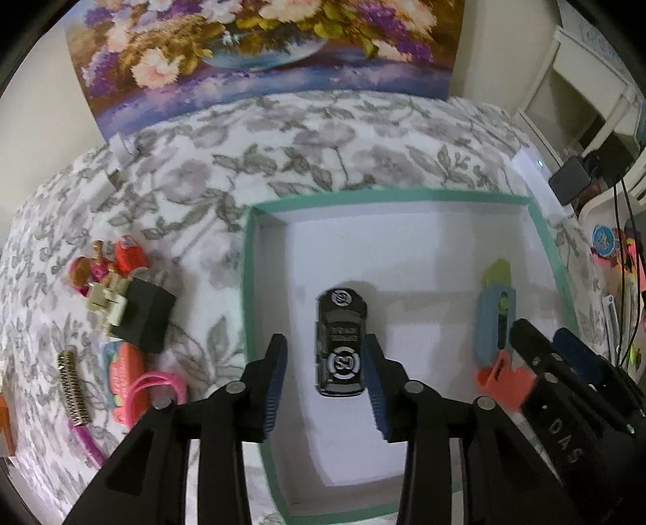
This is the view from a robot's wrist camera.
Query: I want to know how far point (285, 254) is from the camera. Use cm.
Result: About 19.0cm
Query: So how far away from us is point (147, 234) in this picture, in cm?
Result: About 20.1cm
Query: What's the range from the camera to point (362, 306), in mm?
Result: About 161mm
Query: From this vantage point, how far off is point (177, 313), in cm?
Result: About 17.6cm
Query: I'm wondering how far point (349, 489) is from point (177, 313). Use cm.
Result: About 19.1cm
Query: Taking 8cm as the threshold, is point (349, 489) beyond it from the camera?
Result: Yes
